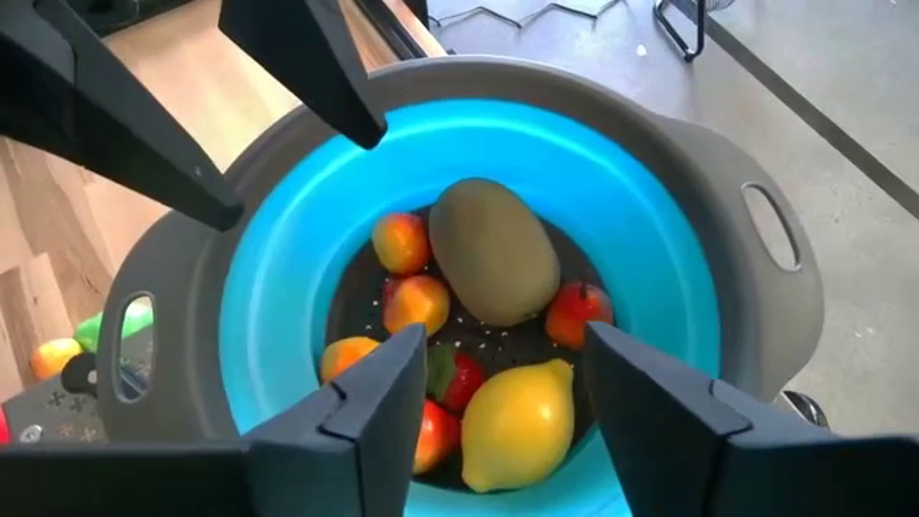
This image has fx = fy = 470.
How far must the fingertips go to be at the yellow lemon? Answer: 79 mm
